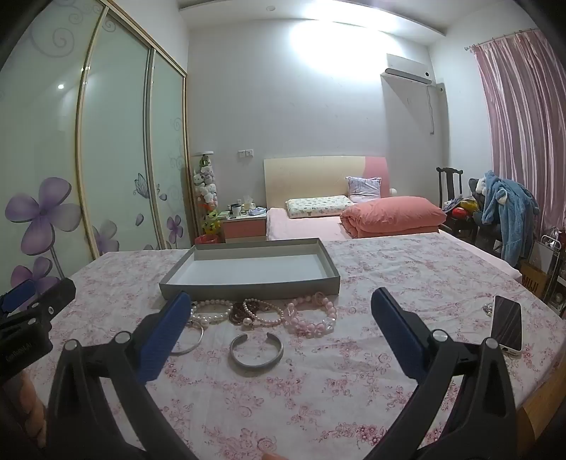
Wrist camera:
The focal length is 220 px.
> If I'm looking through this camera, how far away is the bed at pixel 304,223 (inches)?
73.5 inches
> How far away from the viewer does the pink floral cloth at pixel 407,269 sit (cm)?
40.8 centimetres
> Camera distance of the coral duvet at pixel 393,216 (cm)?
127.0 centimetres
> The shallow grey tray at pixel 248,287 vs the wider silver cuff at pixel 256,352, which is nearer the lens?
The wider silver cuff
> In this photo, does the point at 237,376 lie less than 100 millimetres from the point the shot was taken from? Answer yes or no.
No
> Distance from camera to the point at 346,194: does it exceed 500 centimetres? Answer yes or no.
No
